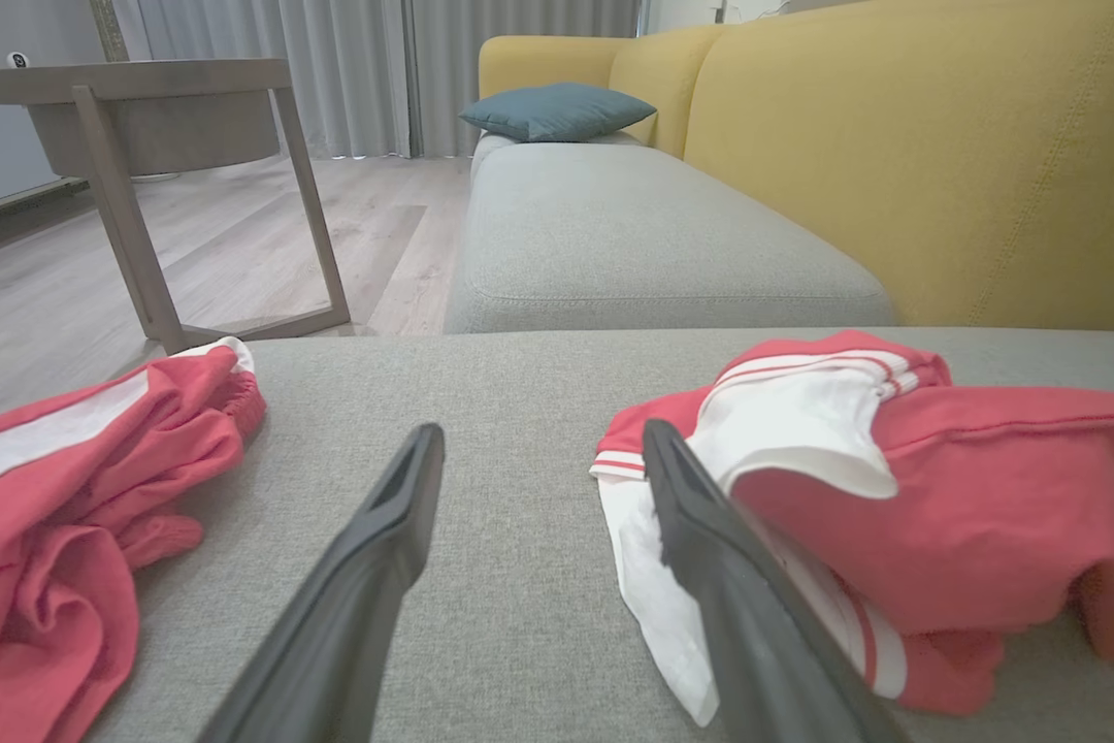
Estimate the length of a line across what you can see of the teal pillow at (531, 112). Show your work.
Actual size ≈ 65.3 cm
Opposite edges: (462, 112), (655, 112)
Apparent size = 655 − 462 = 193 px
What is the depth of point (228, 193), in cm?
245.6
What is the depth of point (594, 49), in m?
2.468
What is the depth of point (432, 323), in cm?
127.7
